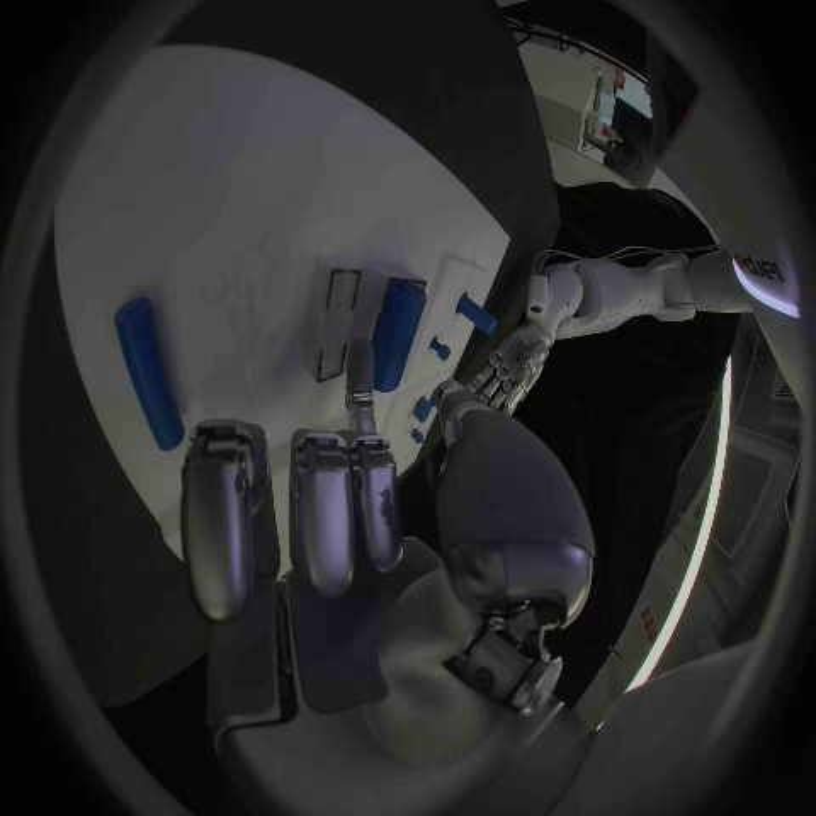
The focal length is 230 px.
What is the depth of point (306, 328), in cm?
11.7
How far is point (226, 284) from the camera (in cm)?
7.3
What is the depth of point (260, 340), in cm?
9.9
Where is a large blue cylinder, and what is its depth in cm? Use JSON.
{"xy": [403, 301], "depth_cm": 12.8}
